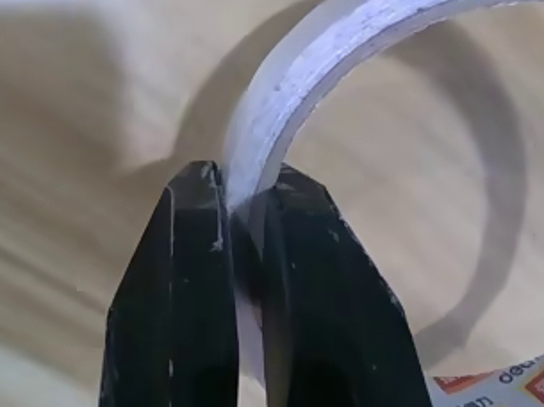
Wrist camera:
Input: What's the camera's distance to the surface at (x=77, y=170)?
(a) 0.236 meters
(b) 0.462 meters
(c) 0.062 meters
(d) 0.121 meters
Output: (d)
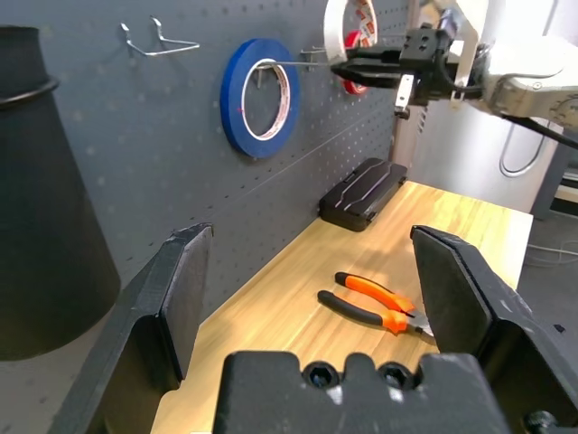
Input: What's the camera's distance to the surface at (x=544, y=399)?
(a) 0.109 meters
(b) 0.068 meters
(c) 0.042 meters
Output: (b)
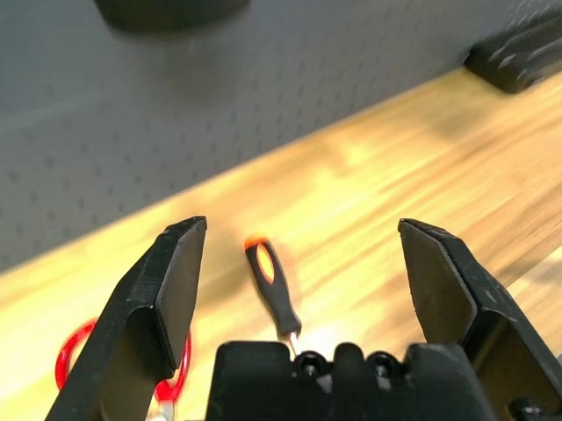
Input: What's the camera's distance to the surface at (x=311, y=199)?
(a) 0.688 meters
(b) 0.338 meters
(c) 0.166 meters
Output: (b)
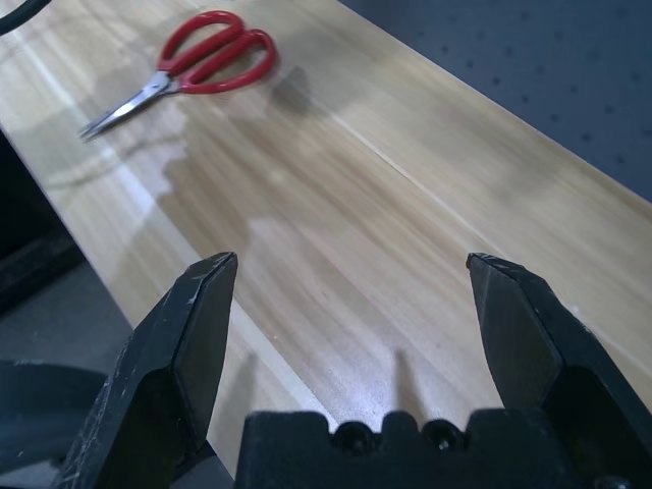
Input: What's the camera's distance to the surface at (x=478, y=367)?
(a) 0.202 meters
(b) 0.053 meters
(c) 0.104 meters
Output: (a)
